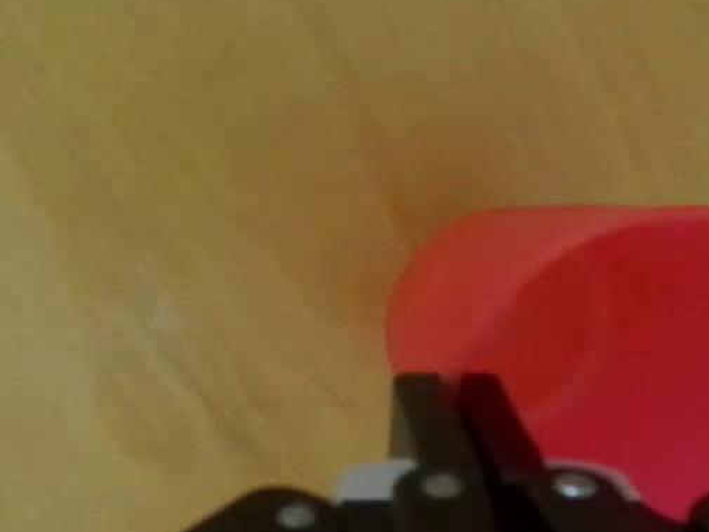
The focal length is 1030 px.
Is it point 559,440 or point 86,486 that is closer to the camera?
point 559,440

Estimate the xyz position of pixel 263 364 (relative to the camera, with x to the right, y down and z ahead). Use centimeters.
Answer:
(-2.5, 2.7, 27.7)

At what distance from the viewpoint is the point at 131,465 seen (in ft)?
0.905

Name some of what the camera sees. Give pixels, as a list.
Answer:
- cup [697,353]

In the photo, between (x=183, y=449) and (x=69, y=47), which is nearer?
(x=69, y=47)

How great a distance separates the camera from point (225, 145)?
0.848 feet

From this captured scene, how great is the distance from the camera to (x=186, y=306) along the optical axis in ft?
0.877

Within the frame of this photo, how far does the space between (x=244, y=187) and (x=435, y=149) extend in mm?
50

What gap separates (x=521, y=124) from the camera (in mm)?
274

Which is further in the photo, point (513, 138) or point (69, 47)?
point (513, 138)

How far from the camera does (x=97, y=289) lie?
0.856 ft

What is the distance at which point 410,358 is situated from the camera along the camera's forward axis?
0.706 ft

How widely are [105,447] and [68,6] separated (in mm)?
115

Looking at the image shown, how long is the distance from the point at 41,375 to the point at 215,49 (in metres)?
0.095

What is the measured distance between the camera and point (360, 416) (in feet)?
0.942

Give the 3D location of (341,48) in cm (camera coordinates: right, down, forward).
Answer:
(-0.4, -5.3, 25.9)

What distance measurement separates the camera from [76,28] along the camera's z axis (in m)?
0.243

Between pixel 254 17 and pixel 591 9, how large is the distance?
84mm
